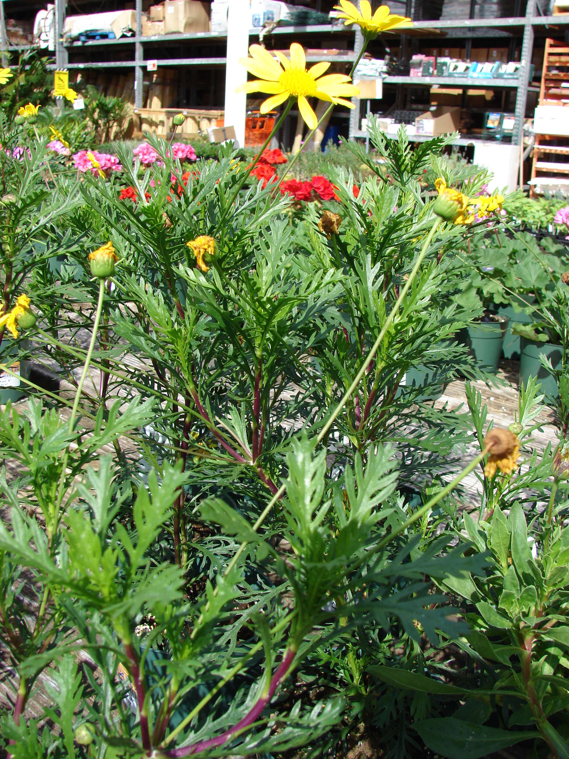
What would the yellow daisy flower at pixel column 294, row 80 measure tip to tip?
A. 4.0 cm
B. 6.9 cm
B
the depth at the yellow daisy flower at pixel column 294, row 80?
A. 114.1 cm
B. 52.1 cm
B
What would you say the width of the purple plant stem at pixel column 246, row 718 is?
0.5 cm
